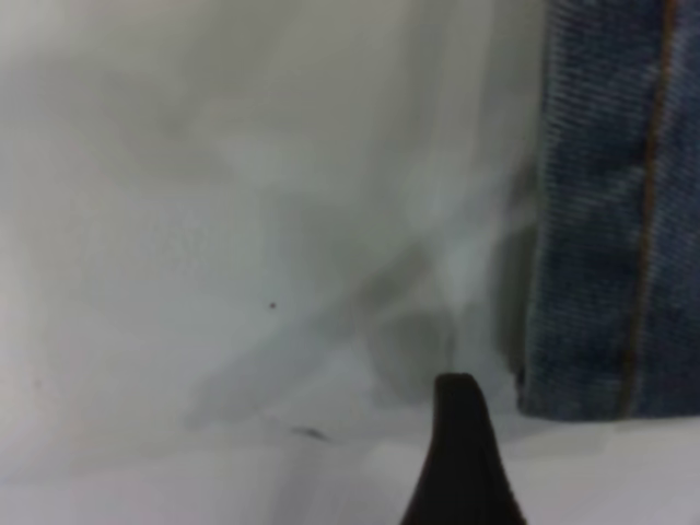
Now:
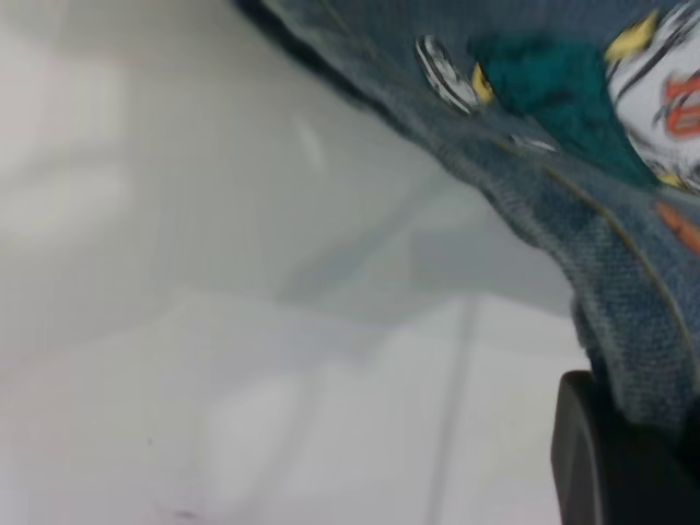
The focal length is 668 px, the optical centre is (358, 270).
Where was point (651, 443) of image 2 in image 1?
on the gripper
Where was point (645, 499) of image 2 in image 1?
on the gripper
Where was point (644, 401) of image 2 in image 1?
on the gripper
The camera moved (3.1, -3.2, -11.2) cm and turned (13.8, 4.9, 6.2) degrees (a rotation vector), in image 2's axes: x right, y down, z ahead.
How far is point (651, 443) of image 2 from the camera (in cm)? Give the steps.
Match in image 1: it moves with the camera, so can't triangulate
Estimated depth ≈ 10.0 cm
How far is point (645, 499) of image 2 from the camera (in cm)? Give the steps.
Match in image 1: it moves with the camera, so can't triangulate
Estimated depth ≈ 8.5 cm
